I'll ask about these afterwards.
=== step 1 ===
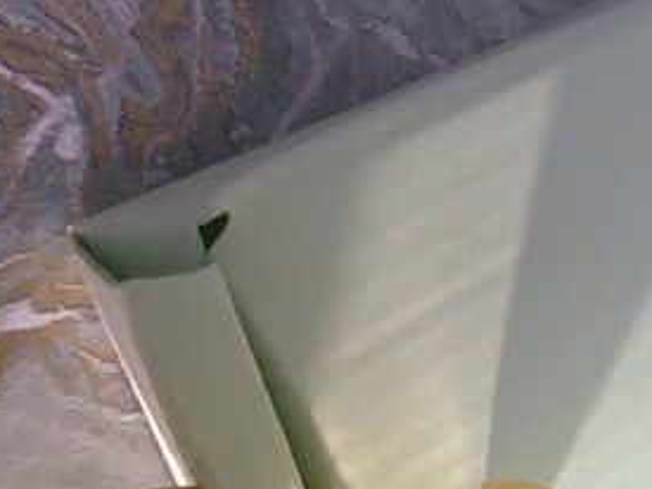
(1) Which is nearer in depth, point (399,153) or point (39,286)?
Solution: Point (399,153)
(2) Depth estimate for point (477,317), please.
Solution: Approximately 94 mm
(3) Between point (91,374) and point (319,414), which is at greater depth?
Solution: Point (91,374)
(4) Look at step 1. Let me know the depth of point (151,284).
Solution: Approximately 79 mm
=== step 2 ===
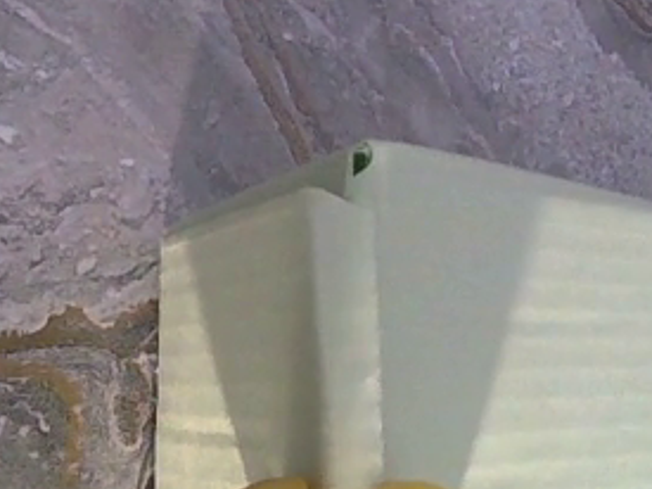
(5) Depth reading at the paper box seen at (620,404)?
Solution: Approximately 120 mm
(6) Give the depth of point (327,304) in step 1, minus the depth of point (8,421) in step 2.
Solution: -23 mm
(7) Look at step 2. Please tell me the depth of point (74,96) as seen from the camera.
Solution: Approximately 120 mm
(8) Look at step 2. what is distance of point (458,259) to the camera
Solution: Approximately 105 mm
